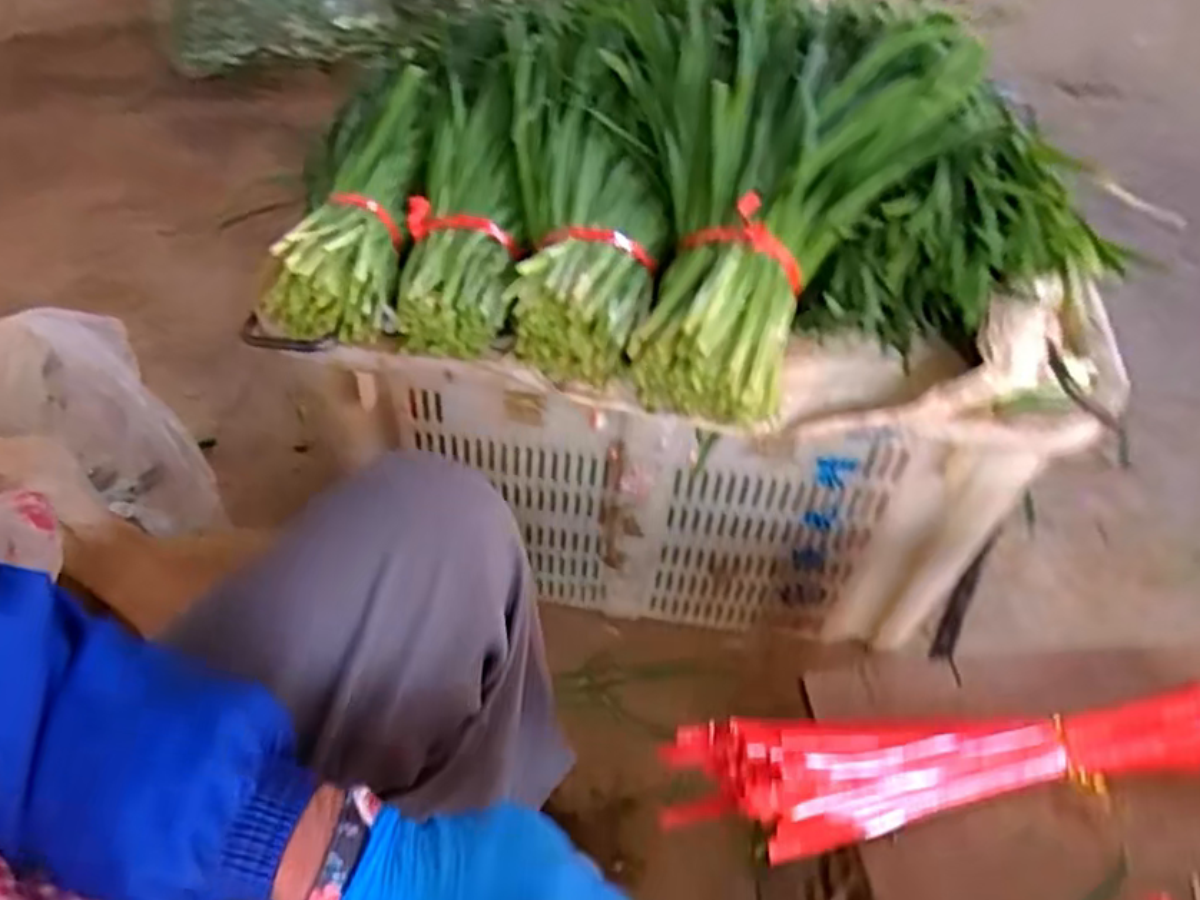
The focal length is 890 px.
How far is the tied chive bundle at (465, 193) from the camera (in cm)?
71.3
